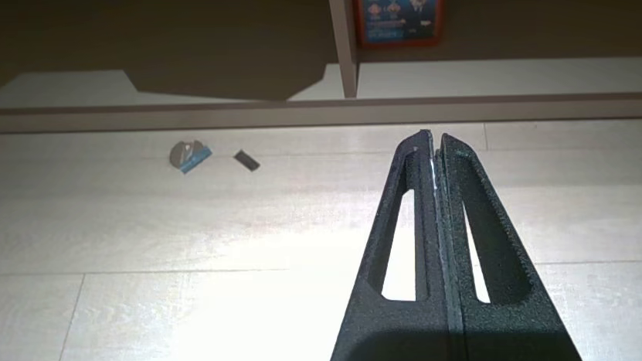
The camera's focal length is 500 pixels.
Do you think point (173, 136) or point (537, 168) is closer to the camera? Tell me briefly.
Point (537, 168) is closest.
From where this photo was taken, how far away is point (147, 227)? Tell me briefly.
That's 82.1 cm.
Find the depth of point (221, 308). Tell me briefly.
Maybe 74.3 cm.
